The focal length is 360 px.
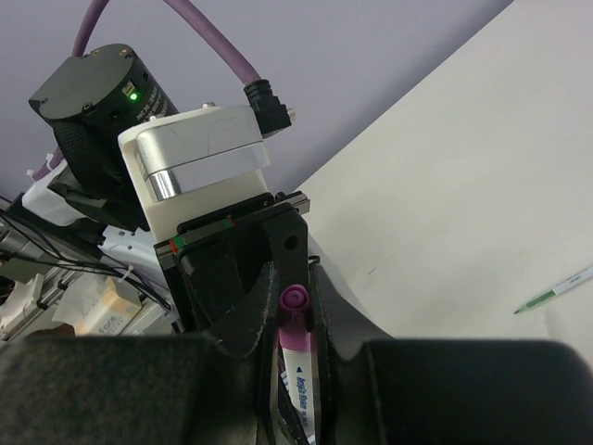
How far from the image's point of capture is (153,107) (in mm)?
184

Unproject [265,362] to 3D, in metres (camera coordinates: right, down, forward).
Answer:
(-0.007, 0.026, 0.069)

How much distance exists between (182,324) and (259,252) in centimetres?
7.1

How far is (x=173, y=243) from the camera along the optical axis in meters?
0.159

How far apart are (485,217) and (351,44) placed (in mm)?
403

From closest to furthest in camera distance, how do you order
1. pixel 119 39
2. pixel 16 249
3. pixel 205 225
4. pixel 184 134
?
pixel 184 134 → pixel 205 225 → pixel 119 39 → pixel 16 249

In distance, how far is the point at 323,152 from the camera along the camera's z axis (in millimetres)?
773

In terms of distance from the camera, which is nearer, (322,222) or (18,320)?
(322,222)

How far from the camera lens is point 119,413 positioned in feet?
0.099

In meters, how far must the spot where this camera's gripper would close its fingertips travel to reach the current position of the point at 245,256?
0.035

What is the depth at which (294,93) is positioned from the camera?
0.677m

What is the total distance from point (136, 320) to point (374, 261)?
565mm

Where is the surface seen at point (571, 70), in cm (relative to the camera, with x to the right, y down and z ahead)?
(40.8, -23.4, 54.1)

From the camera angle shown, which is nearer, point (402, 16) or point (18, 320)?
point (402, 16)

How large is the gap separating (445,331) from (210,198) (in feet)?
1.220

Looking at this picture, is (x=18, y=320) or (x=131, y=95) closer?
(x=131, y=95)

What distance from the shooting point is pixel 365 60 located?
696 millimetres

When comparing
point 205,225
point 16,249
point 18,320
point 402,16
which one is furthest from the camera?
point 18,320

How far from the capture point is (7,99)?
1.669 feet

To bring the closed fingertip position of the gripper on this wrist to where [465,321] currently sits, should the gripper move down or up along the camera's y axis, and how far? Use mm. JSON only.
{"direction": "down", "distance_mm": 93}

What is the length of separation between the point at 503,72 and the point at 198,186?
672mm

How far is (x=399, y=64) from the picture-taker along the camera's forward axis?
28.68 inches

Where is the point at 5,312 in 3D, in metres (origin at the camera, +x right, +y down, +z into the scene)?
(-0.908, 0.265, 1.103)

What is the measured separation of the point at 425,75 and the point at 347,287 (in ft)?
1.657

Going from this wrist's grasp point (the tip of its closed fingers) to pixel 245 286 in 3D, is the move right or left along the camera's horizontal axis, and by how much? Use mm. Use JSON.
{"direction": "left", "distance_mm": 25}

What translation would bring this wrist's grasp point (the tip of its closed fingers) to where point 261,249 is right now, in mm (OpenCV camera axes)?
(-17, -8, 26)

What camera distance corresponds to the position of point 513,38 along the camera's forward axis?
25.37 inches
